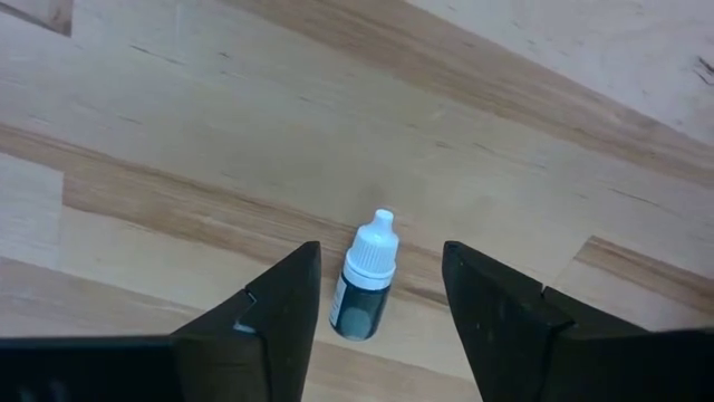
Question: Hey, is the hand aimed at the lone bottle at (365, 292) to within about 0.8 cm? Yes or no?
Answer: No.

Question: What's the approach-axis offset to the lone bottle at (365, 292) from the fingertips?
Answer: 0.9 cm.

